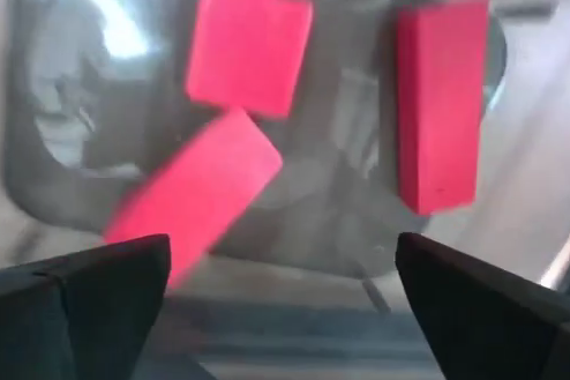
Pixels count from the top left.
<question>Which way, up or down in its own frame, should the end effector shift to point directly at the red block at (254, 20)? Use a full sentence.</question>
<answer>In the gripper's own frame, pointing straight at the red block at (254, 20) requires the gripper to move up.</answer>
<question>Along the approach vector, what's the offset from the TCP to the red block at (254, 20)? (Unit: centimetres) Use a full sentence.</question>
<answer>The gripper's remaining advance to be level with the red block at (254, 20) is 1.4 centimetres.</answer>
